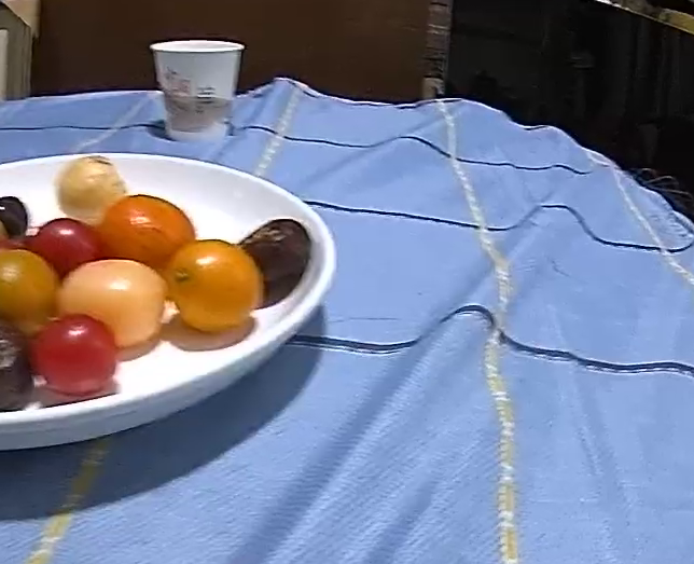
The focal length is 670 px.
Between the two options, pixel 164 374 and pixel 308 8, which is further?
pixel 308 8

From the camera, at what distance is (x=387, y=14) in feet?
4.335

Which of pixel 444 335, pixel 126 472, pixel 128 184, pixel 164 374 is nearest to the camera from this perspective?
pixel 126 472

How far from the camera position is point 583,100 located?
128.7 centimetres

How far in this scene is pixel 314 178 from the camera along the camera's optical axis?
488mm

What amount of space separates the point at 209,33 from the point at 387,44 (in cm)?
36.2

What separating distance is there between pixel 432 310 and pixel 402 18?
115.6 centimetres

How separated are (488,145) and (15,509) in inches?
21.62

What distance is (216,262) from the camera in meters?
0.253

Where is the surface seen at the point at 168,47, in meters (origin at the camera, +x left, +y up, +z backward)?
(0.139, 0.208, -0.536)

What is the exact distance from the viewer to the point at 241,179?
1.190 ft

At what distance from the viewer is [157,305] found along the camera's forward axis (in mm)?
249

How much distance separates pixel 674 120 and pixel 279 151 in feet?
3.619

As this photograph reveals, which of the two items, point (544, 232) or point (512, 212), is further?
point (512, 212)

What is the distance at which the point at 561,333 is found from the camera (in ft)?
1.052

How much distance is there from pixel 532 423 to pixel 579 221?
0.813 ft

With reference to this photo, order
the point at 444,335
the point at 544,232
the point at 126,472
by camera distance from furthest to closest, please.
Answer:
the point at 544,232 → the point at 444,335 → the point at 126,472

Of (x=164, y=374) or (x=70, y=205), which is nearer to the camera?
(x=164, y=374)

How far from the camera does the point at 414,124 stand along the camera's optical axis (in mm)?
641

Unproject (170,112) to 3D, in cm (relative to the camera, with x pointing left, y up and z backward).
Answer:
(14.1, 14.9, -54.3)

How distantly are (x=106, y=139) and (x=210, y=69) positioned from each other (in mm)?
112

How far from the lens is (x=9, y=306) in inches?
9.15

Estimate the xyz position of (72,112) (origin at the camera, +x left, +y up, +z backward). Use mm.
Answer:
(265, 186, -628)
